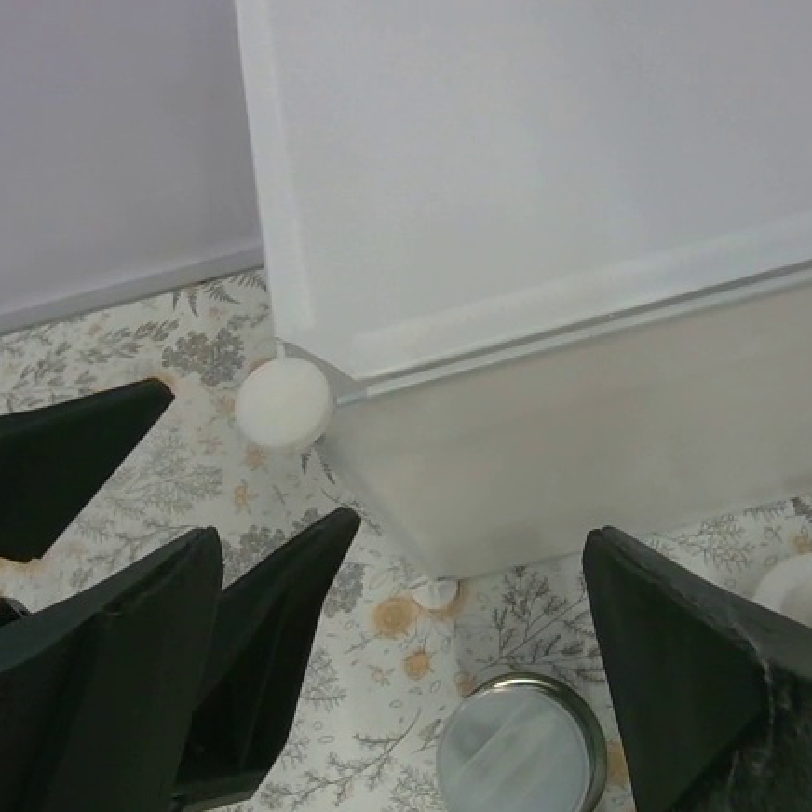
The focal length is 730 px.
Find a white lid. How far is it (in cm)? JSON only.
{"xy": [514, 766], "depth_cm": 32.5}
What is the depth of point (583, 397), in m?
0.298
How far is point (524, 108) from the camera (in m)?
0.293
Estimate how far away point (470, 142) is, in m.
0.292
